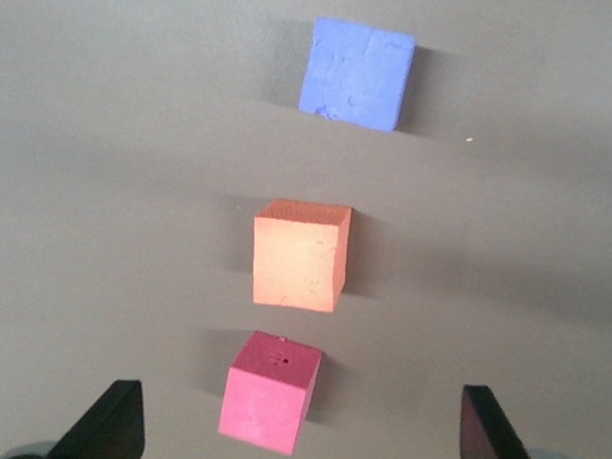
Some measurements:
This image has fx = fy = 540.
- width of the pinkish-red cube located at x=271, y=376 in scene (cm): 6.2
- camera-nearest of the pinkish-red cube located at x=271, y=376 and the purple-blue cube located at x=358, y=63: purple-blue cube
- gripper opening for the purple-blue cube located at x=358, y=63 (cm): 6.1
